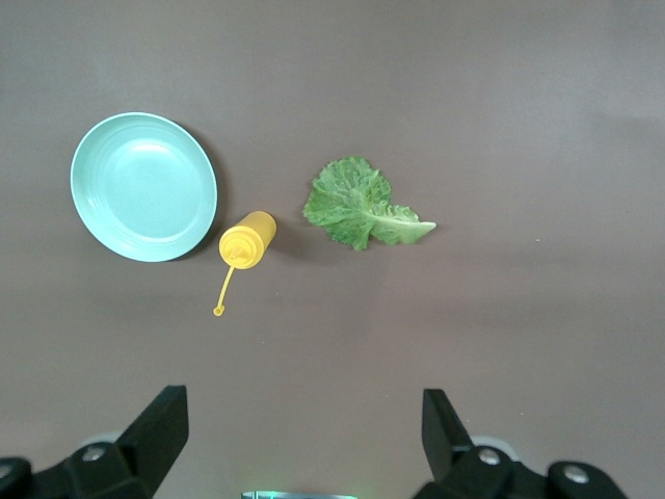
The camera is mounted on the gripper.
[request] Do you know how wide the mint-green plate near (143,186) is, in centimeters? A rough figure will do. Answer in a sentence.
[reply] From the image, the width of the mint-green plate near (143,186) is estimated at 19 centimeters.
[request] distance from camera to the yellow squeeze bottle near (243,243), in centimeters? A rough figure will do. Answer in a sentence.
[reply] The estimated depth of the yellow squeeze bottle near (243,243) from the camera is 42 centimeters.
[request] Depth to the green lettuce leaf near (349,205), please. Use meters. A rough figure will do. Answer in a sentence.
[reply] Looking through the camera, the green lettuce leaf near (349,205) is about 0.54 meters away.
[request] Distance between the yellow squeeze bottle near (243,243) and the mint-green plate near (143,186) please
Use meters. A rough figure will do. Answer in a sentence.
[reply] The actual distance between the yellow squeeze bottle near (243,243) and the mint-green plate near (143,186) is close to 0.23 meters.
